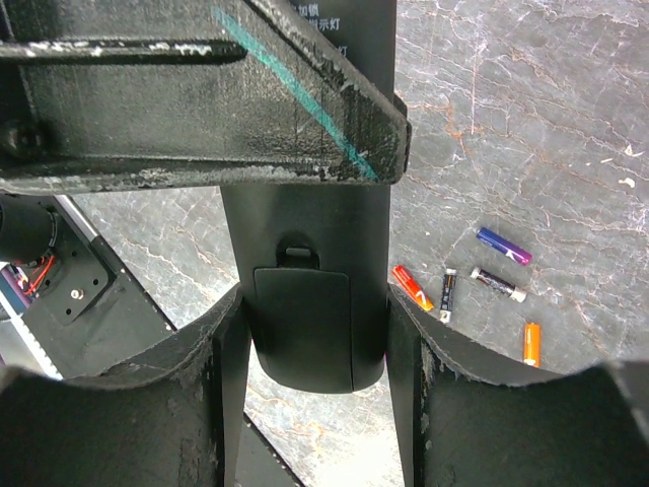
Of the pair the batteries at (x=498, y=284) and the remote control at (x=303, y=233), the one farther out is the batteries.
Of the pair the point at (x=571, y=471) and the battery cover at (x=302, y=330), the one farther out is the battery cover at (x=302, y=330).
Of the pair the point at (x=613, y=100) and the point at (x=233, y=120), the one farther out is the point at (x=613, y=100).
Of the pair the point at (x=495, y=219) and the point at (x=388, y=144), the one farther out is the point at (x=495, y=219).
